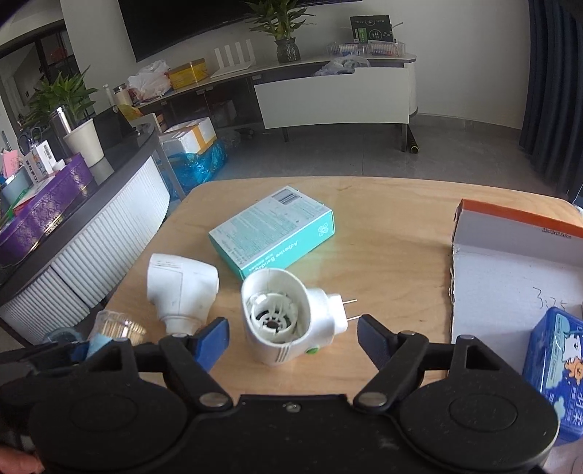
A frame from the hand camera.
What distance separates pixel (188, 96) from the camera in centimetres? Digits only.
113.7
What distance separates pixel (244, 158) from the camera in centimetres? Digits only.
129.1
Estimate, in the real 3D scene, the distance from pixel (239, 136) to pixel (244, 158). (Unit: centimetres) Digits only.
24.4
